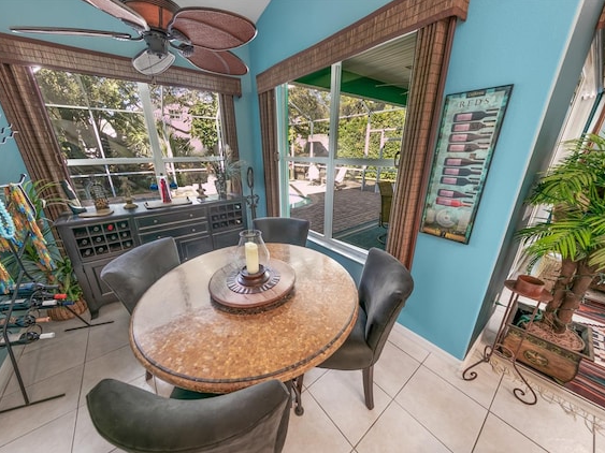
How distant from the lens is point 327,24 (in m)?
1.89

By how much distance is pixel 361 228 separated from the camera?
4.01 meters

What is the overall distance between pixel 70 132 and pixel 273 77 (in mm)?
2354

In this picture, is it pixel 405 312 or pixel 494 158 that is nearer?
pixel 494 158

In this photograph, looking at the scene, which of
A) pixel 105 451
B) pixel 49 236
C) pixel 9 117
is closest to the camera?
pixel 105 451

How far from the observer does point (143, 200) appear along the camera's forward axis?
2588 millimetres

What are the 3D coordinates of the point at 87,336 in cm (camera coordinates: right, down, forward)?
(-185, 95, 188)

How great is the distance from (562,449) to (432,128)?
1875 millimetres

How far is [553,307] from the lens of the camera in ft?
5.19

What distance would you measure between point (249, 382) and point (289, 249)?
3.20ft

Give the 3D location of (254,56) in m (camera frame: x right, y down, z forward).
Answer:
(-0.62, -2.15, 2.81)

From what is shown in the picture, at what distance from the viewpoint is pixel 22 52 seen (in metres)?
1.73

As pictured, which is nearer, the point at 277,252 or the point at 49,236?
the point at 277,252

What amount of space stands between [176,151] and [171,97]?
2.08 feet

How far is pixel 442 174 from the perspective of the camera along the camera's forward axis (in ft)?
4.78

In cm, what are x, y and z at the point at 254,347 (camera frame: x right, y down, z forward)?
(-18, 45, 82)

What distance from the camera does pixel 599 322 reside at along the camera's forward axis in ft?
6.79

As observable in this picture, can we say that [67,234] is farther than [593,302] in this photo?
No

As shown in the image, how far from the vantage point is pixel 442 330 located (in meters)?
1.67

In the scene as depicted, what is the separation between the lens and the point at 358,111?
3171mm

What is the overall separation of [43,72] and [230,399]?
138 inches

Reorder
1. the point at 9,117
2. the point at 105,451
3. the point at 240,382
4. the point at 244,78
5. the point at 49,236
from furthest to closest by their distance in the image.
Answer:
the point at 244,78 → the point at 49,236 → the point at 9,117 → the point at 105,451 → the point at 240,382

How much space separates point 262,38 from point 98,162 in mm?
2291
